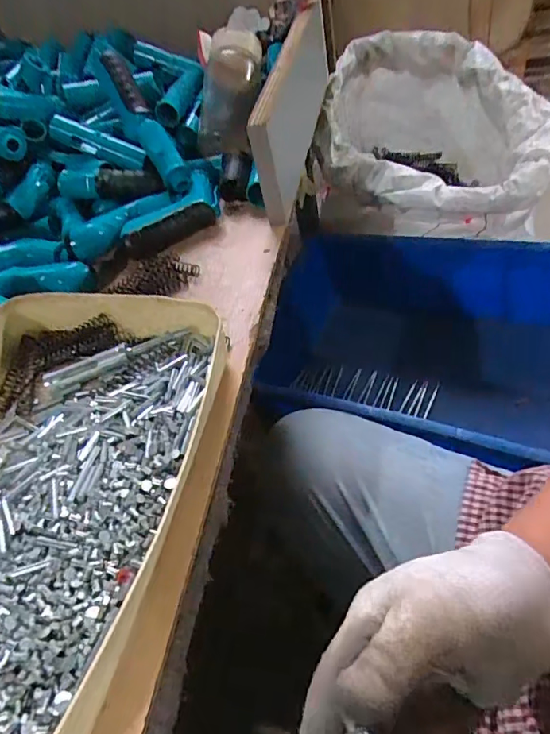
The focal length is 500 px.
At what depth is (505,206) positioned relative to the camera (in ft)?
2.065

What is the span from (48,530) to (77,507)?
0.020 m

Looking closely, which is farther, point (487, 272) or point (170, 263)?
point (487, 272)

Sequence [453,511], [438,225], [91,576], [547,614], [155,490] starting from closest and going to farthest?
[547,614] → [91,576] → [155,490] → [453,511] → [438,225]

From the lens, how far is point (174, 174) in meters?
0.562

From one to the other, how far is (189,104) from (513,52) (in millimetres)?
1482

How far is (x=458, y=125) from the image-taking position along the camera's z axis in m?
0.860

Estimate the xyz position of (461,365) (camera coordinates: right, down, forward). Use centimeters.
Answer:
(25.9, -0.3, 69.1)

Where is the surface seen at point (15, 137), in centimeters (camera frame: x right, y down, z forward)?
(-29.7, -26.3, 57.3)

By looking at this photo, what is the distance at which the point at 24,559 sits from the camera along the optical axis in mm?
291

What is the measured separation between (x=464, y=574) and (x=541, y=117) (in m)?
0.626

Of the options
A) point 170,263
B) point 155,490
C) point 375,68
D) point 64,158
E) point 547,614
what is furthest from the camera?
point 375,68

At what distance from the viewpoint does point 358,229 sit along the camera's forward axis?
2.756ft

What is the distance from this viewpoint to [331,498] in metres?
0.464

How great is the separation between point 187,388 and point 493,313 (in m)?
0.476

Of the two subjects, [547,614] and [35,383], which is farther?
[35,383]

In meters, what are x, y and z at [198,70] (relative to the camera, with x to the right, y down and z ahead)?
(-0.104, -0.402, 0.679)

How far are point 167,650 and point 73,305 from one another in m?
0.290

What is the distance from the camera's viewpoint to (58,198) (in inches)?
23.64

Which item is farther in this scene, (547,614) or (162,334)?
(162,334)

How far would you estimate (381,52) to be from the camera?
818mm

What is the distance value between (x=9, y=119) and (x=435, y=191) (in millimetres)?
536

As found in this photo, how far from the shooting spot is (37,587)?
276 mm
